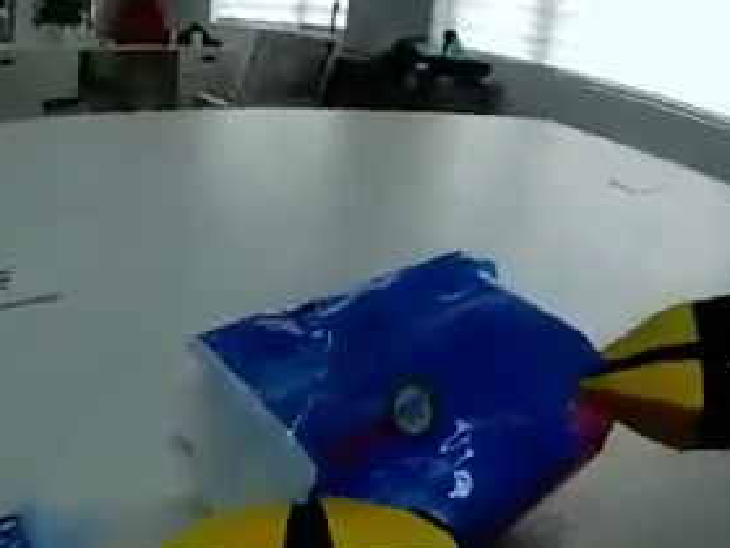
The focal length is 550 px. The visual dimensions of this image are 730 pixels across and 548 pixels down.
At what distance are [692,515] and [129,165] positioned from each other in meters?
0.624

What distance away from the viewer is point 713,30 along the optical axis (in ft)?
5.095

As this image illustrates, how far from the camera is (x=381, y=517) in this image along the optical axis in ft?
0.340

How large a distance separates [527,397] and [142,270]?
0.942 feet

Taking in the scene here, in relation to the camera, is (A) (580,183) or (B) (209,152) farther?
(A) (580,183)

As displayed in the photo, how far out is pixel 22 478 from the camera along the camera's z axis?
18.1cm

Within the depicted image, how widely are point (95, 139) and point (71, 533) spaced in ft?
2.230

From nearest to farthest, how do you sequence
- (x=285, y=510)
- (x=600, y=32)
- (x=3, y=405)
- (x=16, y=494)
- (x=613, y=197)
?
(x=285, y=510) < (x=16, y=494) < (x=3, y=405) < (x=613, y=197) < (x=600, y=32)

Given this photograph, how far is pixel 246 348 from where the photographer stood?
14.3 cm

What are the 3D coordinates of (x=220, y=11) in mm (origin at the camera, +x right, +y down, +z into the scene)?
(-1208, -2228, 4205)

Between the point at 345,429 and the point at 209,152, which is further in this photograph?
the point at 209,152

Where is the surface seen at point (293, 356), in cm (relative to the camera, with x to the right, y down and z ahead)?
(-1.8, 2.1, 14.2)

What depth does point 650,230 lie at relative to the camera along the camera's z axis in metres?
0.658

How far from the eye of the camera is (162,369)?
269mm

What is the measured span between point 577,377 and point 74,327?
26.4cm

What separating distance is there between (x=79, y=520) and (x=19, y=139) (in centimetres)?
67.1

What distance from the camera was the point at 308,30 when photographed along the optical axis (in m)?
3.360

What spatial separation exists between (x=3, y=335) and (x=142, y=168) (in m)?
0.360

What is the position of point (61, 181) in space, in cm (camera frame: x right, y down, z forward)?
(-31.9, -9.5, 51.2)

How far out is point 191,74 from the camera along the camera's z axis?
3143 millimetres

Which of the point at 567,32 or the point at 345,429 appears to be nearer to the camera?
the point at 345,429

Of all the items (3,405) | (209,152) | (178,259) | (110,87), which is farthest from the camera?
(110,87)

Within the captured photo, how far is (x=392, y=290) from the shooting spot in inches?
6.95
